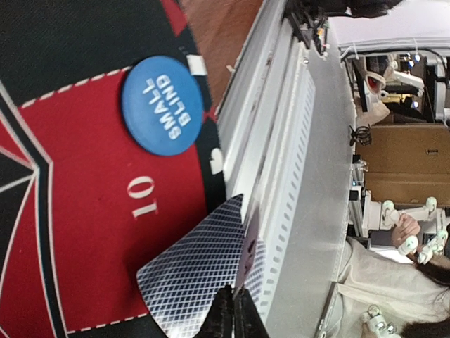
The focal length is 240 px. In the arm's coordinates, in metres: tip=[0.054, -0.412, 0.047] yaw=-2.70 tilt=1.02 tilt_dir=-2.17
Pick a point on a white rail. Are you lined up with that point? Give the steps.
White rail: at (289, 175)
Going straight down, the gripper lands at: (187, 280)
Gap right in the image ≈ 0.144 m
Gap up in the image ≈ 0.055 m
Image right, in the arm's axes = (cos(yaw), sin(yaw)) = (cos(-2.70), sin(-2.70)) = (-0.904, -0.427)
Image up, in the arm's axes = (-sin(yaw), cos(yaw)) = (0.427, -0.904)
Move = gap right × image right + gap up × image up = 0.144 × (-0.904, -0.427) + 0.055 × (0.427, -0.904) = (-0.107, -0.111) m
Goal = tip + move = (0.054, -0.412) + (-0.107, -0.111) = (-0.053, -0.523) m
Distance to move = √((-0.107)² + (-0.111)²) = 0.154 m
Lined up (within 0.02 m)? 0.154 ≥ 0.02, so no
